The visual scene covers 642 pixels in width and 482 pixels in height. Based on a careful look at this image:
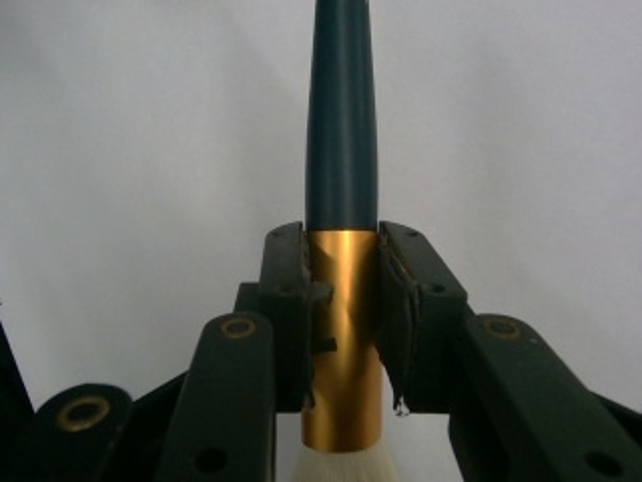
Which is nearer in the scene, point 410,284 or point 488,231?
point 410,284

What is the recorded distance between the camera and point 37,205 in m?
0.20

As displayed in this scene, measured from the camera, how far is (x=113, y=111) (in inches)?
8.11

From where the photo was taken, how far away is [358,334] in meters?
0.09

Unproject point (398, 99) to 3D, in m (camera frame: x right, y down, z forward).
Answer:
(0.034, -0.063, 0.196)

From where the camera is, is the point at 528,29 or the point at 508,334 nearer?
the point at 508,334

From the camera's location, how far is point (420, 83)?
0.646 ft

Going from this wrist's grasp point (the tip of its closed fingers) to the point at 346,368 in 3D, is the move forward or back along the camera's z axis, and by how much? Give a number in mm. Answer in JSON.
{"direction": "back", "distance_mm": 22}

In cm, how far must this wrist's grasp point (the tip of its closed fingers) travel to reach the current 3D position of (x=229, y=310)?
8.0

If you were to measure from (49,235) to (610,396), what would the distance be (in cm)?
23.8

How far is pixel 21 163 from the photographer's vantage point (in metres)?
0.20

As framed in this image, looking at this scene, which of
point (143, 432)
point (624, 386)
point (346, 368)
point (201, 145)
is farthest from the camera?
point (201, 145)

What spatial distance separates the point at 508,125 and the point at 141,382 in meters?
0.19

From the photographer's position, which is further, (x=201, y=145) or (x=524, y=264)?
(x=201, y=145)

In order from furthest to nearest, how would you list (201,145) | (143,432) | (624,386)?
(201,145), (624,386), (143,432)

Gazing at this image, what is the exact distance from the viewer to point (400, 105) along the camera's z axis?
195 mm

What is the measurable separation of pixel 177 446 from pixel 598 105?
8.22 inches

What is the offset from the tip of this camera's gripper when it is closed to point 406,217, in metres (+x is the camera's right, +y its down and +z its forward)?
(0.032, -0.016, 0.069)

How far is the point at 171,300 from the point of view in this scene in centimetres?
18.1

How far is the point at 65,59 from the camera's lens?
0.22 m

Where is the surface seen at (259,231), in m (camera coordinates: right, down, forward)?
(-0.026, -0.004, 0.185)

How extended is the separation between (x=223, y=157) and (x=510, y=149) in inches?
4.86

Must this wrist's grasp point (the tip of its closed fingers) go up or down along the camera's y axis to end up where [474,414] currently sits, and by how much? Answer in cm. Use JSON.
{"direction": "down", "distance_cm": 2.0}

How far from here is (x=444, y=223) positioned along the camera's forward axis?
18.0 centimetres

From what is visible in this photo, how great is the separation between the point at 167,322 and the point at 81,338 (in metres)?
0.04

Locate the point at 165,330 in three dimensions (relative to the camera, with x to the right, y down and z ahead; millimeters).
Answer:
(-65, 37, 178)

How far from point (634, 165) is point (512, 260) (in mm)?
64
